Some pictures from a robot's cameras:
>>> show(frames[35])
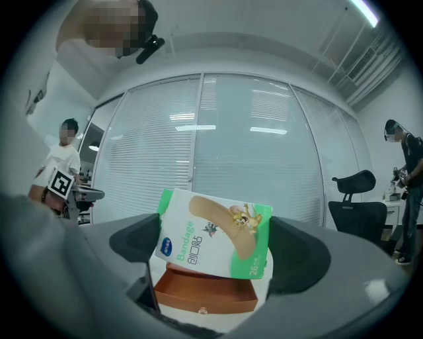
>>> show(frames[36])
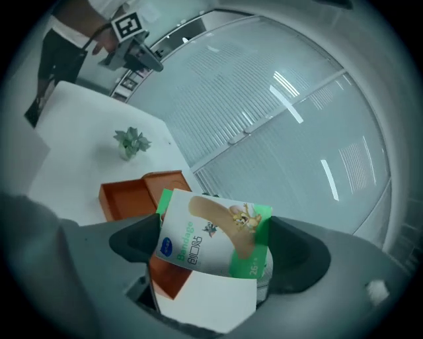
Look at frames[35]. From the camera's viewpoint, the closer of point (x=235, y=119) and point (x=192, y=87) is point (x=235, y=119).
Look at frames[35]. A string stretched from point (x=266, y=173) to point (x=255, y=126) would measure 36.3cm.
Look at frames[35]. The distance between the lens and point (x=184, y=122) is 74.5cm.
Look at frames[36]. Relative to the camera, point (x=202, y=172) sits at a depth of 55.0cm.
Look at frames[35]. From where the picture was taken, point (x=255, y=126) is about 69.5cm away.
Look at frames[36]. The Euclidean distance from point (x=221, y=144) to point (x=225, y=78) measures 44.1cm.
